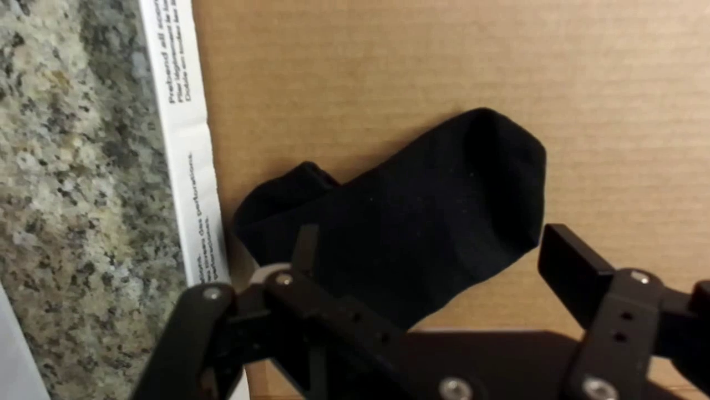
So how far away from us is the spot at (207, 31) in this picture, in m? 0.179 metres
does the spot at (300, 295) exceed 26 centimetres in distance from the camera no
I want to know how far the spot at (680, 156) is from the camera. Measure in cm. 19.8 centimetres
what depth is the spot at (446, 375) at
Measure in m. 0.073 metres
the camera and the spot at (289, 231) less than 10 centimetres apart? no
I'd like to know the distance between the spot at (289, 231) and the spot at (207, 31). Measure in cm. 9.5 centimetres
